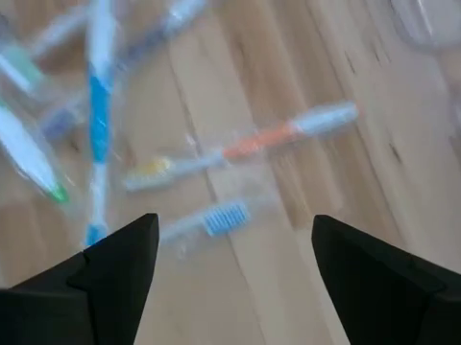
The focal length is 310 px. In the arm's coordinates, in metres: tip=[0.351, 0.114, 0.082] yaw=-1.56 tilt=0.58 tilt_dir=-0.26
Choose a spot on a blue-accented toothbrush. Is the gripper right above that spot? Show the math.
Blue-accented toothbrush: at (103, 22)
Where the gripper would land: (198, 230)
Offset right in the image ≈ -0.064 m
Offset up in the image ≈ 0.125 m
Image right, in the arm's axes = (cos(yaw), sin(yaw)) = (cos(-1.56), sin(-1.56)) = (0.011, -1.000)
Image up, in the arm's axes = (-sin(yaw), cos(yaw)) = (1.000, 0.011)
Move = offset right × image right + offset up × image up = -0.064 × (0.011, -1.000) + 0.125 × (1.000, 0.011) = (0.124, 0.065) m
New position = tip + move = (0.351, 0.114) + (0.124, 0.065) = (0.475, 0.179) m
Length of the move = √(0.124² + 0.065²) = 0.140 m
Lined up (within 0.02 m)? 0.140 ≥ 0.02, so no
